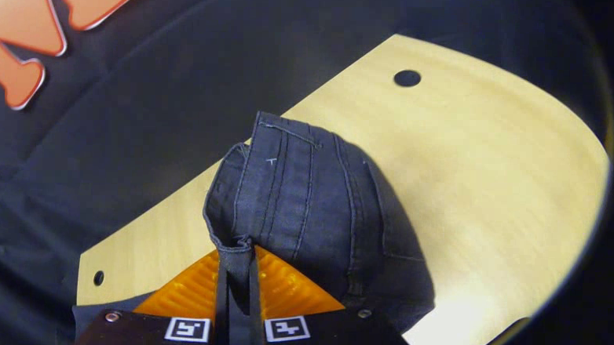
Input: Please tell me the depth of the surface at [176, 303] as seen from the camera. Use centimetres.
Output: 7.8 cm
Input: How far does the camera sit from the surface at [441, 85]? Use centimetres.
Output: 37.5 cm
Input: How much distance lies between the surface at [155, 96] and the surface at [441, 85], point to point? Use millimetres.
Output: 508 mm
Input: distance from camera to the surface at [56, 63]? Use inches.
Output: 8.0 in
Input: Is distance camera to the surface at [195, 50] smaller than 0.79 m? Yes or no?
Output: yes
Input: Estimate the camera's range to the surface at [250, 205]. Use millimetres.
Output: 164 mm
